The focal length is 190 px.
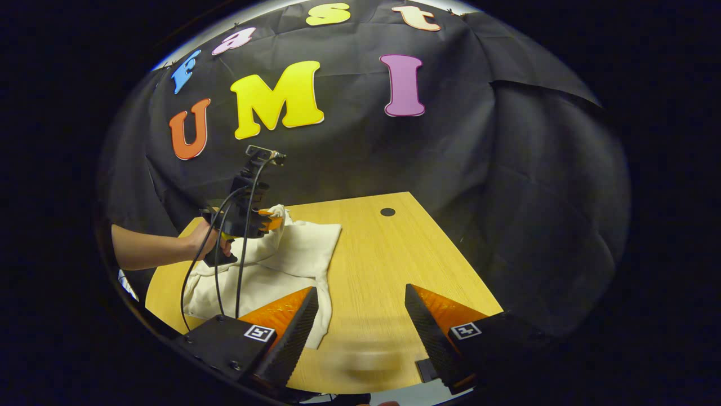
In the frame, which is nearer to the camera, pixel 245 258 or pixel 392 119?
pixel 245 258

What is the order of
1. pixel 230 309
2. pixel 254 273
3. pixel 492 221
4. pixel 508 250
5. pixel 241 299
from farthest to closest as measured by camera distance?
pixel 492 221
pixel 508 250
pixel 254 273
pixel 241 299
pixel 230 309

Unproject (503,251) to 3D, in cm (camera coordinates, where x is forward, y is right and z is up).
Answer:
(56.2, 59.9, -20.8)

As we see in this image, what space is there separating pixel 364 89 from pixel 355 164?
33.0 cm

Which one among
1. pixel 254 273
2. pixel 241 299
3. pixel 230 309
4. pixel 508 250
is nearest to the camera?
pixel 230 309

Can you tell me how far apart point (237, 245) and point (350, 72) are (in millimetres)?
770

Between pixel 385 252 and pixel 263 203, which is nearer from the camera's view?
pixel 385 252

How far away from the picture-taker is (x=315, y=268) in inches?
16.03

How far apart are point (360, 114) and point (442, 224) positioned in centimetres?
66.1

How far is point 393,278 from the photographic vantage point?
387 mm

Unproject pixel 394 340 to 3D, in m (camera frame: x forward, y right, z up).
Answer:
(0.242, 0.060, -0.277)

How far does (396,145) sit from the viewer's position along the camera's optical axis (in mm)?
638

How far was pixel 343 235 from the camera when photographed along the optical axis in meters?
0.549

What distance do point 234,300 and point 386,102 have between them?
81.1 cm

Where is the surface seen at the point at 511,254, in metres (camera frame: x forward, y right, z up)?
(0.519, 0.607, -0.214)

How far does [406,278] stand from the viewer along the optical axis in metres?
0.385

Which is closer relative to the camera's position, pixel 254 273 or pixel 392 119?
pixel 254 273

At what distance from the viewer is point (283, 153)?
60.4 cm

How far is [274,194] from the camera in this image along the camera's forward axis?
70.4 cm

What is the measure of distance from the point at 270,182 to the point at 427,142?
2.156 ft

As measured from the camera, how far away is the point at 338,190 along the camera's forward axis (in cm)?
74.2

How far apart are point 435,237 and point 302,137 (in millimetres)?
589

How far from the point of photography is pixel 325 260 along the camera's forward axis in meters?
0.431
